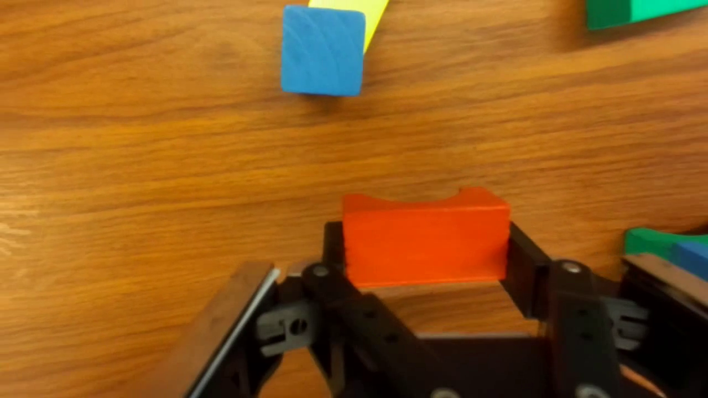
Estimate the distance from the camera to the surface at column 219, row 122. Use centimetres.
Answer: 19.0 centimetres
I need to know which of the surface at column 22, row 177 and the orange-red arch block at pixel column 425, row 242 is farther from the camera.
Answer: The surface at column 22, row 177
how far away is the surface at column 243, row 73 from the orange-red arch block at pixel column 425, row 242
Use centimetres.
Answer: 11.2 centimetres
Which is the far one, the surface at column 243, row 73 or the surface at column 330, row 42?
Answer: The surface at column 243, row 73
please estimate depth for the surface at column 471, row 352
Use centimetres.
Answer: 9.1 centimetres
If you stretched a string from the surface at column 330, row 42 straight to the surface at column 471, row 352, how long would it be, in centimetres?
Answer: 10.9 centimetres
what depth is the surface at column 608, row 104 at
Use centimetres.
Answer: 19.2 centimetres
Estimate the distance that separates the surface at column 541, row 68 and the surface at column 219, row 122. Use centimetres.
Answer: 15.1 centimetres
